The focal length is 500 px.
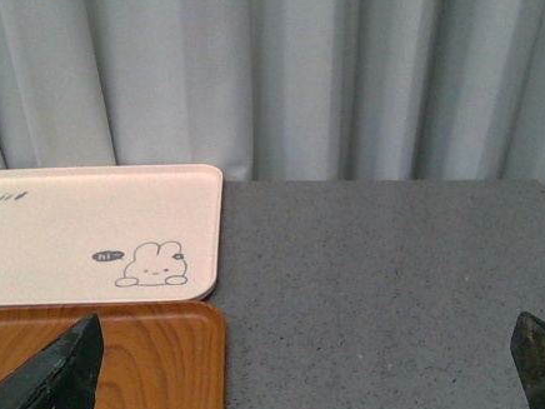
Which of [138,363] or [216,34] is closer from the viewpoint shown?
[138,363]

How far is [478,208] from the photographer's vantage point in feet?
1.941

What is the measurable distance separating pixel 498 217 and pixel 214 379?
0.384 m

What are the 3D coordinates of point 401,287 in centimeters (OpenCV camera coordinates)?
(12.0, 7.7, 46.6)

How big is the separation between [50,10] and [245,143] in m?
0.266

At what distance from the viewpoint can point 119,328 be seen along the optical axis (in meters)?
0.413

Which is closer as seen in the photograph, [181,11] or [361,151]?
[181,11]

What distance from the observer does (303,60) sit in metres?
0.586

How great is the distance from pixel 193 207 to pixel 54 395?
0.512 meters

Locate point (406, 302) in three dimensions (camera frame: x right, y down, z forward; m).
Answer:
(0.120, 0.088, 0.449)

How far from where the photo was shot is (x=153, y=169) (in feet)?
2.129

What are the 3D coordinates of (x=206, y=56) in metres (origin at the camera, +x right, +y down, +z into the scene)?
(-0.076, -0.170, 0.573)

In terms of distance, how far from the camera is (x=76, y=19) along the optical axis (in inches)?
21.32

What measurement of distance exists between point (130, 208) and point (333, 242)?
24.0 cm

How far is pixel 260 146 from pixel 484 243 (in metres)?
0.295

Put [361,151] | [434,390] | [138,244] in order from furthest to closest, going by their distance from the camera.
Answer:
[361,151] > [138,244] > [434,390]

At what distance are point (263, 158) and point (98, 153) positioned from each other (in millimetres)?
215

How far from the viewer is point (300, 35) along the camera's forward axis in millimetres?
572

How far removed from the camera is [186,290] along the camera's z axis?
1.499 feet

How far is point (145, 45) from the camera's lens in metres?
0.567

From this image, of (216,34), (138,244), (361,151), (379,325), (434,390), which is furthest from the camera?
(361,151)

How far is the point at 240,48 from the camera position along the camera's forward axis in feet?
1.881

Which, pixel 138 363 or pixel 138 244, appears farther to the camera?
pixel 138 244
